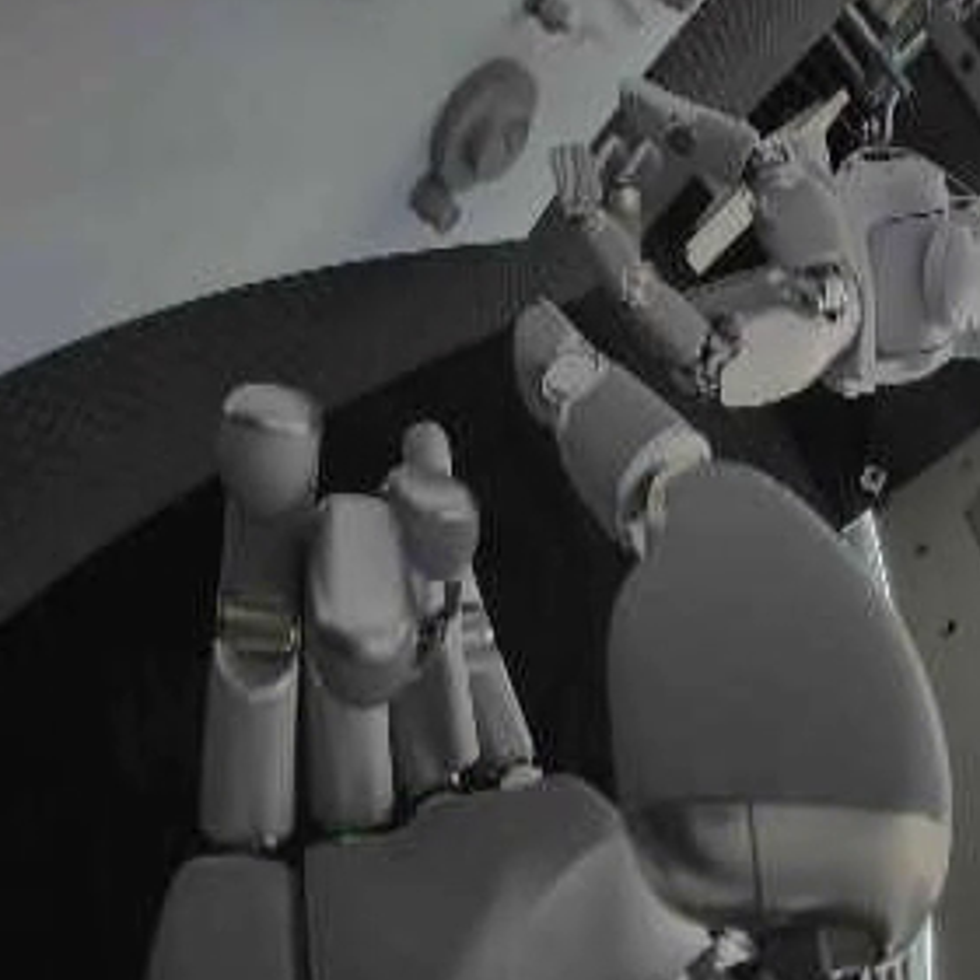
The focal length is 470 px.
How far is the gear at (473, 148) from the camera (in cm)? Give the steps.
True size ≈ 7.3 cm
Edge pixels: (435, 225), (515, 65)
Size in pixels = √((515 - 435)² + (225 - 65)²) = 179 px
Distance = focal length · true size / size in pixels = 470 · 7.3 / 179 = 19.2 cm
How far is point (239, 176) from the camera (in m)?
0.123
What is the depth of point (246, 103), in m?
0.105
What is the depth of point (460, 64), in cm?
16.2
